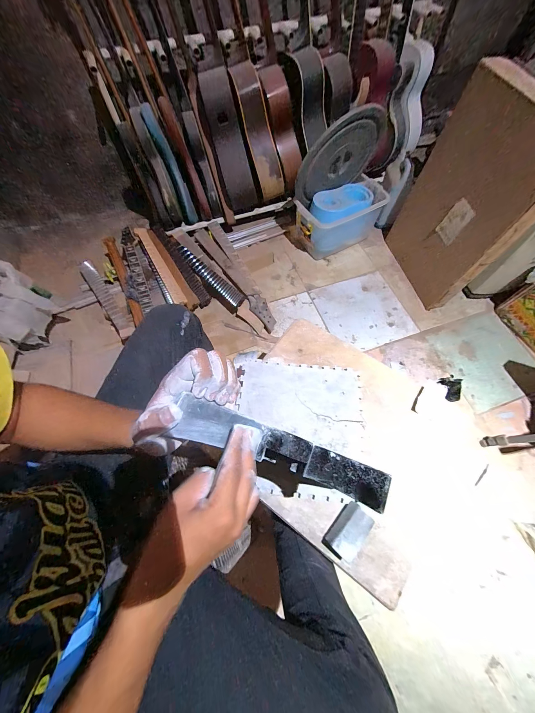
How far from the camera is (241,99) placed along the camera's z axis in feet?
3.334

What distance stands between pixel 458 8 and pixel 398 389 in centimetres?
181.7

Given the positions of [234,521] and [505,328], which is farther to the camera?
[505,328]

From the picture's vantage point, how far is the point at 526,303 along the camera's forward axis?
1.039m

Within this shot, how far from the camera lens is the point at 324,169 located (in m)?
1.119

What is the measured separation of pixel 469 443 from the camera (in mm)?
978

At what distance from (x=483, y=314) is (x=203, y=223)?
1.441m

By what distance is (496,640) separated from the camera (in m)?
0.737

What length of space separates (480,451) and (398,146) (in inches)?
59.03

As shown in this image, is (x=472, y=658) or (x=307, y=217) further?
(x=307, y=217)

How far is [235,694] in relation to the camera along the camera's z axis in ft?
1.079

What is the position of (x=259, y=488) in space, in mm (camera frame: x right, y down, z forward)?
(-17, 287, 549)

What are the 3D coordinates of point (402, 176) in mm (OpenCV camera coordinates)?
(626, -837, 1177)

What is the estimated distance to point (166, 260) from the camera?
3.978ft

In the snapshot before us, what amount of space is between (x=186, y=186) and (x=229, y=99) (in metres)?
0.435

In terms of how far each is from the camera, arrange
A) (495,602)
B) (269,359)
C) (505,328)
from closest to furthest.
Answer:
1. (269,359)
2. (495,602)
3. (505,328)

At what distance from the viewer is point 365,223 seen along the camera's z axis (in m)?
1.265

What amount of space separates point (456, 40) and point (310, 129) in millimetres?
902

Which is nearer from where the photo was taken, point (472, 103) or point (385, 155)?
point (472, 103)

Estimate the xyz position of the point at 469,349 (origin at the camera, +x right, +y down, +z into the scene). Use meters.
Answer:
(0.892, -0.030, 1.116)

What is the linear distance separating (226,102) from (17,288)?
111.0 cm

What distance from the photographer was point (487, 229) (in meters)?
0.910

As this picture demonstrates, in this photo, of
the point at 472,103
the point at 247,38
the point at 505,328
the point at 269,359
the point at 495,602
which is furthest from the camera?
the point at 505,328
